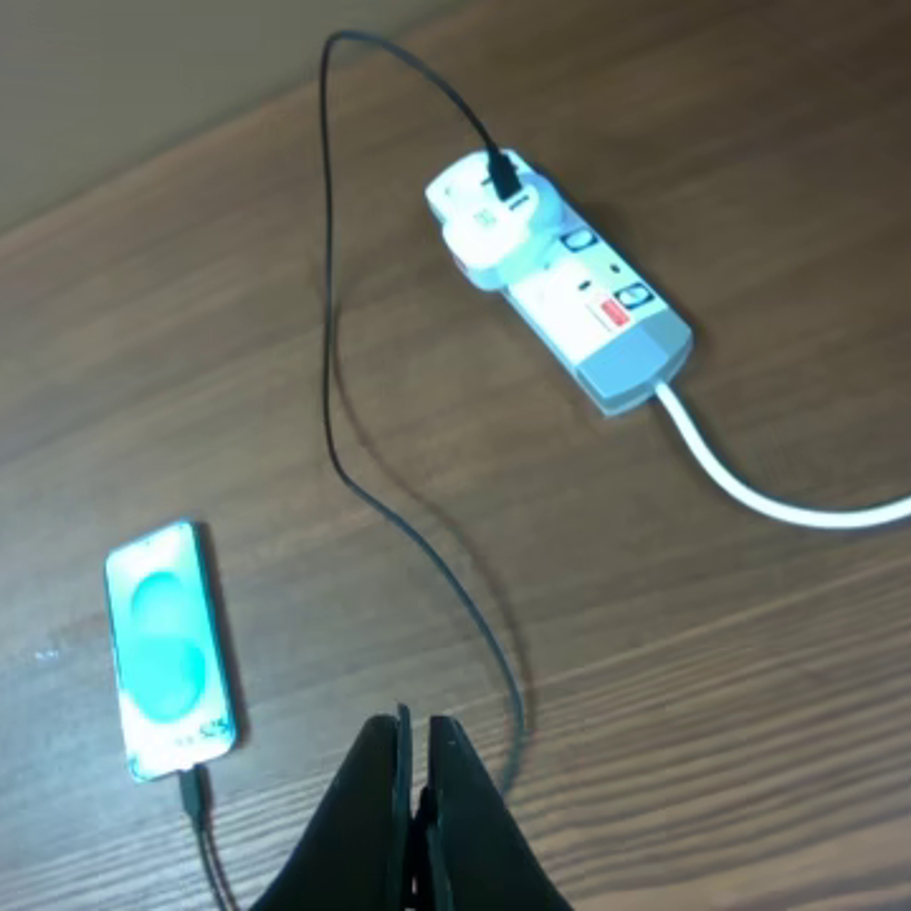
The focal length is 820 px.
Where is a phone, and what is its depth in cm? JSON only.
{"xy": [178, 719], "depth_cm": 47.4}
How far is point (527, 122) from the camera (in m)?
0.58
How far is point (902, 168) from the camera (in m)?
0.47
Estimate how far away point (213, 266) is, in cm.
61.6
